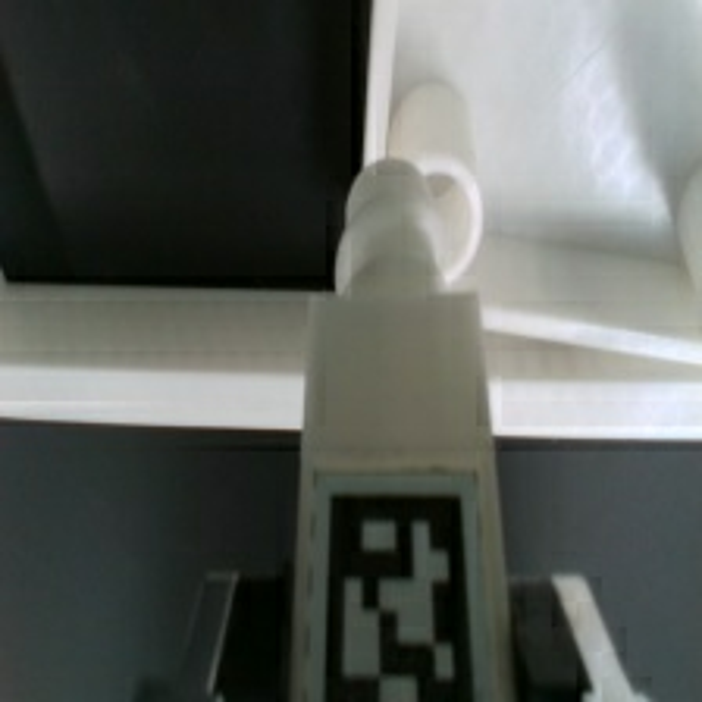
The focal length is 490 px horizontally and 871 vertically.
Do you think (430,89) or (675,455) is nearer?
(430,89)

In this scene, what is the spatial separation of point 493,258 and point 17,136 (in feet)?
0.639

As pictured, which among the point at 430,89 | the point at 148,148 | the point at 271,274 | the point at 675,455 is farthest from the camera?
the point at 675,455

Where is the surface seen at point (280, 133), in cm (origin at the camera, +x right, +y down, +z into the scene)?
(-3.0, -4.7, 19.4)

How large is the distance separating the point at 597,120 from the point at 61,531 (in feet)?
1.106

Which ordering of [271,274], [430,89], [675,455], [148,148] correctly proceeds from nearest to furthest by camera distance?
[430,89] → [148,148] → [271,274] → [675,455]

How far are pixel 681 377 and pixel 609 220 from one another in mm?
46

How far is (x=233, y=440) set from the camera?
0.278 m

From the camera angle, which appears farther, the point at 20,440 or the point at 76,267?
the point at 20,440

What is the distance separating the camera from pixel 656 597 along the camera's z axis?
322 mm

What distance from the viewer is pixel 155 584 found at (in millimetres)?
349

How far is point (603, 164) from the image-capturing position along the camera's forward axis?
0.618ft

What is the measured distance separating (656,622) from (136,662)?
0.391 meters

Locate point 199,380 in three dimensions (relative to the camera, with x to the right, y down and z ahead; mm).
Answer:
(-67, 8, 211)

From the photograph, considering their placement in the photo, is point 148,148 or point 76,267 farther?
point 76,267

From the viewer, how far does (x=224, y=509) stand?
306mm

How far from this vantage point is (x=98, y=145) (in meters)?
0.201

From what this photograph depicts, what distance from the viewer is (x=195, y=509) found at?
30.8cm

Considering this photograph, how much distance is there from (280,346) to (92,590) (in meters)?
0.235

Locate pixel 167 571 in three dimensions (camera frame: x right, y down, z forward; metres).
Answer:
(-0.130, 0.088, 0.342)

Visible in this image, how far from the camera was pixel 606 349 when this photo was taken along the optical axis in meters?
0.206

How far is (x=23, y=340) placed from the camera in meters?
0.218

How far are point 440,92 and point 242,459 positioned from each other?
0.168m
